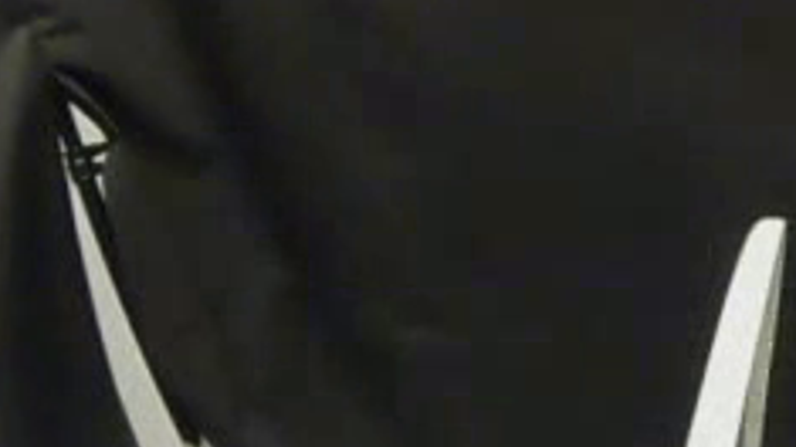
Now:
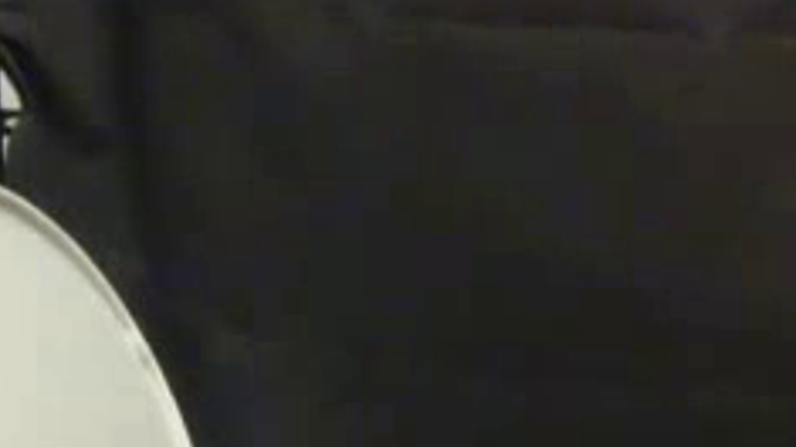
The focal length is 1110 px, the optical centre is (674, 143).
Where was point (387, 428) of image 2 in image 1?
[627, 398]
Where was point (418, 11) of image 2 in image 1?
out of view
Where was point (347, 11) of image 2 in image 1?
out of view
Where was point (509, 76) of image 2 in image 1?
out of view
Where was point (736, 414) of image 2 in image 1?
out of view
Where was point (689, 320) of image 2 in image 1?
out of view
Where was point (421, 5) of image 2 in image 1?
out of view
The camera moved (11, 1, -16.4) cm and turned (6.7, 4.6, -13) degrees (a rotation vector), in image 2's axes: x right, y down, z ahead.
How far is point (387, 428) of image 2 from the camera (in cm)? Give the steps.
Same point in image 1: (627, 398)
Lens distortion: too large to triangulate
Estimated depth ~ 112.0 cm
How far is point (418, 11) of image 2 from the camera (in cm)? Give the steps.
Same point in image 1: out of view, so can't triangulate
Estimated depth ~ 108.3 cm
